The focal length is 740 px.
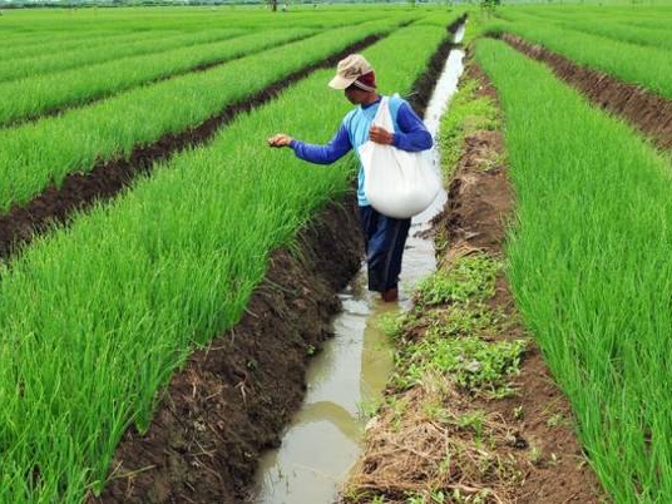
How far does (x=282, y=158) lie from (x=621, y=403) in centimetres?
313

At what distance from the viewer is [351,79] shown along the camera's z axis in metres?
3.49

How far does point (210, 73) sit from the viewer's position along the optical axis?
33.9ft

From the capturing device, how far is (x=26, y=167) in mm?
4882

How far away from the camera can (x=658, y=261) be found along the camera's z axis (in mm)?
2770

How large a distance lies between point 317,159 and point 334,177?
2.97ft

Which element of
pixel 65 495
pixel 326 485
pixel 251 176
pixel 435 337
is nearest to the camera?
pixel 65 495

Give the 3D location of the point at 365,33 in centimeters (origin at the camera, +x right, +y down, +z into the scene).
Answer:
(84, -625, 2099)

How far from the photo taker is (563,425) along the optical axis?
2262 millimetres

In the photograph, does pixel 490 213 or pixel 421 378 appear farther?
pixel 490 213

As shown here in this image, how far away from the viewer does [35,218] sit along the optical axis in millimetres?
4703

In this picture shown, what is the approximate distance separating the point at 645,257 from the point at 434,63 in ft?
40.0

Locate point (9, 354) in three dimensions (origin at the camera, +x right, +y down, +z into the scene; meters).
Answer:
(-0.90, 0.28, 2.04)

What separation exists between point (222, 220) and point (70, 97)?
549 cm

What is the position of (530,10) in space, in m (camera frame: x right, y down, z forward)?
(10.61, -13.13, 39.74)

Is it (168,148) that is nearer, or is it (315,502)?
(315,502)

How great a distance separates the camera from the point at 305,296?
3745 millimetres

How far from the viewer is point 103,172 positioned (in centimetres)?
558

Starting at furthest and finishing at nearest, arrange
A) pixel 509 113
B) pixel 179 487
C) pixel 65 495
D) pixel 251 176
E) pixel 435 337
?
pixel 509 113, pixel 251 176, pixel 435 337, pixel 179 487, pixel 65 495

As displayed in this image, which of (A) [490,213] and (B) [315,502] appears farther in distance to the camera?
(A) [490,213]

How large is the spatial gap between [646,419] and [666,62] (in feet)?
28.2

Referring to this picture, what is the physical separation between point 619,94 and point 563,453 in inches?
306

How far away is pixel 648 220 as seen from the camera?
3270mm
